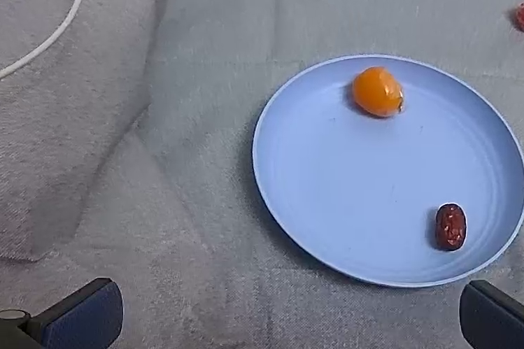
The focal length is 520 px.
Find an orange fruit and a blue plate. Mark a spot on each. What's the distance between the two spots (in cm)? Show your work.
Orange fruit: at (378, 93), depth ≈ 39.1 cm
Blue plate: at (354, 184), depth ≈ 36.9 cm
Gap in the image plane ≈ 7.1 cm
Depth gap = 39.1 - 36.9 = 2.2 cm
Straight-line distance = √(gap in the image plane² + depth gap²) = √(7.1² + 2.2²) = 7.4 cm
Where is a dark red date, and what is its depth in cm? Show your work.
Location: (451, 219)
Edges: (450, 203), (450, 250)
Apparent span = 250 - 203 = 47 px
Real span ≈ 3.1 cm
Distance = focal length × real span / apparent span = 520 × 3.1 / 47 = 34.3 cm
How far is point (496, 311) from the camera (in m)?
0.117
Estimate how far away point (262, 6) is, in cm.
48.4
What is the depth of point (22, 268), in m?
0.218
